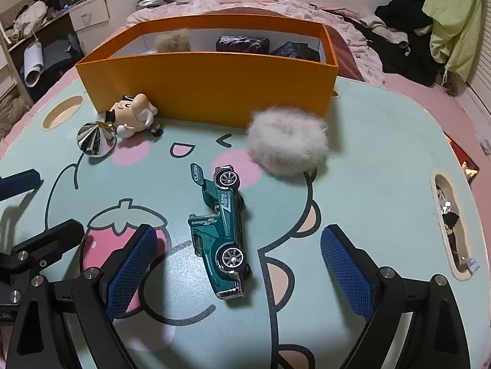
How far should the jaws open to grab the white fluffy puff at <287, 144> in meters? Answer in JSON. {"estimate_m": 0.054}
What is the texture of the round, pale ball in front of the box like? It looks soft and fluffy, like fur.
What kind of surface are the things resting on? A pale blue tabletop with cartoon artwork
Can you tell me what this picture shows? A black gripper with blue pads reaches over a cartoon-printed table holding a teal toy car, a fluffy ball, a small figurine and an orange box, with a cluttered room behind.
